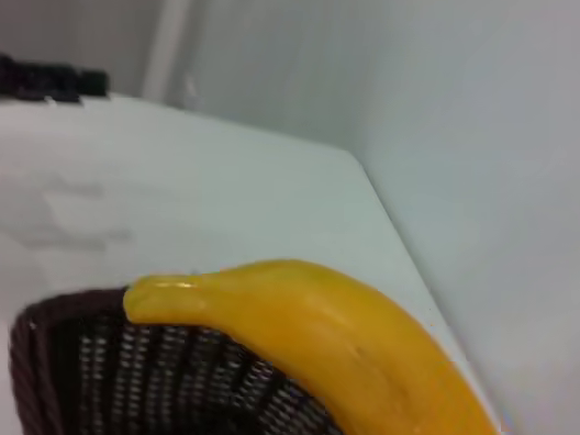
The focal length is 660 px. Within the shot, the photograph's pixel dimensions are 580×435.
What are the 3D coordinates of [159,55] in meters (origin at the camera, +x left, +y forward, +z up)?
(0.246, 1.259, 0.307)

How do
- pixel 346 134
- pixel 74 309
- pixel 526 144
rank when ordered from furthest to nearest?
pixel 346 134 → pixel 526 144 → pixel 74 309

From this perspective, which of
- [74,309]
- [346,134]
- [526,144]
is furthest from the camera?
[346,134]

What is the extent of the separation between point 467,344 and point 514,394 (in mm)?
89

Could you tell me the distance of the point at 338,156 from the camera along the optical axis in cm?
102.8

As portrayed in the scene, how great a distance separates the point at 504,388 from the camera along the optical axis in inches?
27.96

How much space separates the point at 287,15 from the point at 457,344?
650 mm

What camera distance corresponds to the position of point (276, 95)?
1202 mm

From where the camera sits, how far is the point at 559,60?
67.1 cm

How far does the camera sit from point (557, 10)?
2.227 feet

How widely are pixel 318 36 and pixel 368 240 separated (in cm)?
40.6

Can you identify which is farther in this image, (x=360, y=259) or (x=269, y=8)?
(x=269, y=8)

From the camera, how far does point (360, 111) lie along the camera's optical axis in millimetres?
1016

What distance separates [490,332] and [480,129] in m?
0.234

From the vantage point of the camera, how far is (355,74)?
3.386ft

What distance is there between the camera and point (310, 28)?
3.650ft

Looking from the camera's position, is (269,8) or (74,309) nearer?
(74,309)

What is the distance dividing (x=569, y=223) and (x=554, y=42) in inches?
7.43

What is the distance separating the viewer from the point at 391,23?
0.951 metres

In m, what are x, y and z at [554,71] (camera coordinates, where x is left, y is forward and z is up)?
(-0.269, 0.678, 0.149)

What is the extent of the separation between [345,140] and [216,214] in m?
0.352

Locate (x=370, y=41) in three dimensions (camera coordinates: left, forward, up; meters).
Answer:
(-0.121, 0.997, 0.266)

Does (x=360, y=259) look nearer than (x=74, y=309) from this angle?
No
